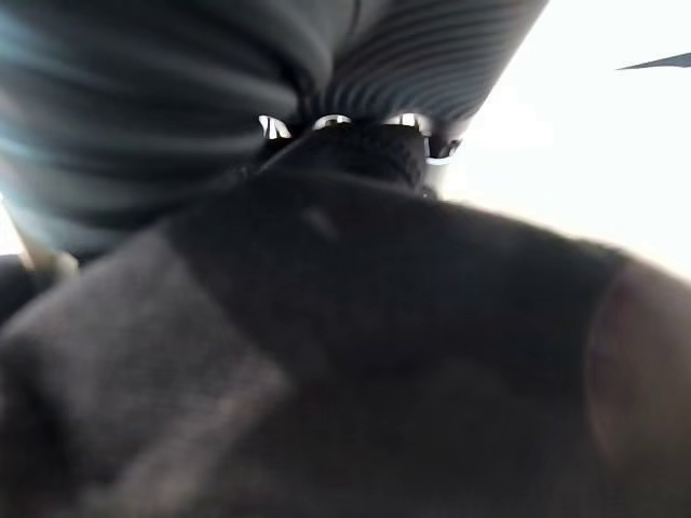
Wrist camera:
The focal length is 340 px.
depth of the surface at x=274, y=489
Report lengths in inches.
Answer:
That's 2.4 in.
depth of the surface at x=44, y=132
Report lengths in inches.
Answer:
That's 3.0 in.
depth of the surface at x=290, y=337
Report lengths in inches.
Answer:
That's 2.8 in.
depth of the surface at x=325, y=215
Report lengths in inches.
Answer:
That's 3.1 in.
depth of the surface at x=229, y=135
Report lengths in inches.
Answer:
That's 2.8 in.
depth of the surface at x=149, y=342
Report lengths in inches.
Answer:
That's 2.6 in.
